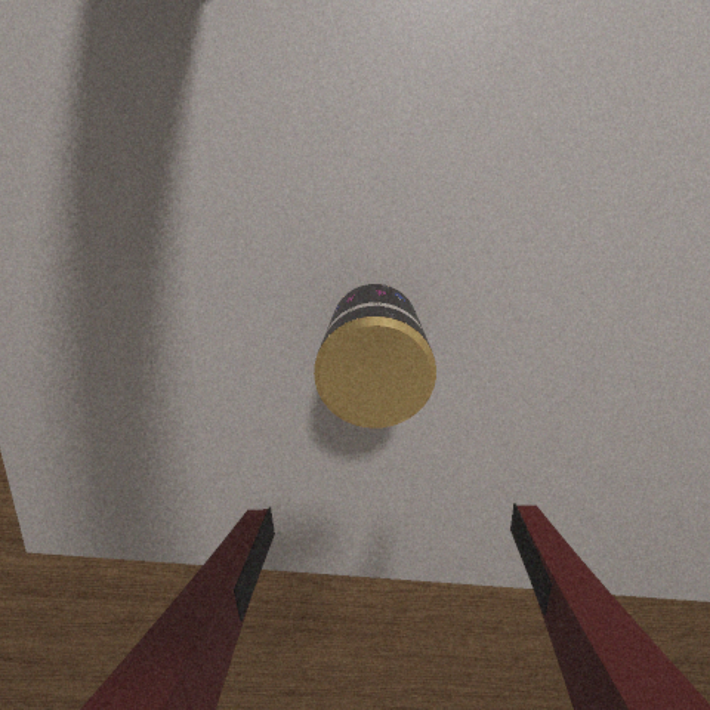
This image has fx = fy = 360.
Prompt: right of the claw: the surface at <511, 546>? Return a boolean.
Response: True

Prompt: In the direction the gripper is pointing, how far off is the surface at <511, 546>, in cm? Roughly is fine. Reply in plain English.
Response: Projected onto the approach axis, the distance from the fingertips to the surface at <511, 546> comes to 22 centimetres.

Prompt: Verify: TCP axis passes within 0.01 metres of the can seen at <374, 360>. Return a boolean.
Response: False

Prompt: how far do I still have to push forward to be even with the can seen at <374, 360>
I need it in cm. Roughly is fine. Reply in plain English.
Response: The forward distance from the fingertips along the gripper's pointing direction to the can seen at <374, 360> is 10 centimetres.

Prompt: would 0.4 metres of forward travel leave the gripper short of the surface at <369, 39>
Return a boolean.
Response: False

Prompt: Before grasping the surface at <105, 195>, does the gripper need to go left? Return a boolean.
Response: True

